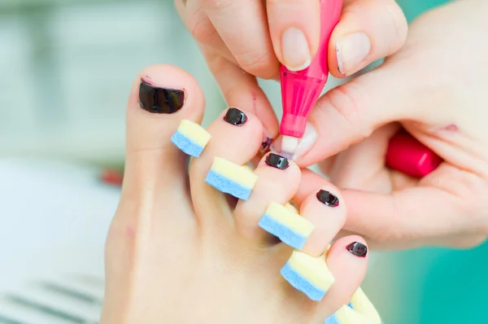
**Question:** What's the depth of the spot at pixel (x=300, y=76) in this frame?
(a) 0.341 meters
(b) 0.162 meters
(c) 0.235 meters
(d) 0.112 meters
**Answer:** c

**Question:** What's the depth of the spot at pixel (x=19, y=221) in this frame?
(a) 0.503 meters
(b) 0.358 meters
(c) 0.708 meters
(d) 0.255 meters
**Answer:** b

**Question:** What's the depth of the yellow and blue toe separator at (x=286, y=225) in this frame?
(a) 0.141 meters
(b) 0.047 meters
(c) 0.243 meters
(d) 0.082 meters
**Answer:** c

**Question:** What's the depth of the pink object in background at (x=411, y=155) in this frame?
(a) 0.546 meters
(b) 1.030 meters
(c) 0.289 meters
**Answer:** c

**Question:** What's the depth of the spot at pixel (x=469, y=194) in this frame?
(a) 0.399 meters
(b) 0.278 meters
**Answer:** b

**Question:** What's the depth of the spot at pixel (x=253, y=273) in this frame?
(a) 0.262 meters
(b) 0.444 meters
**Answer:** a

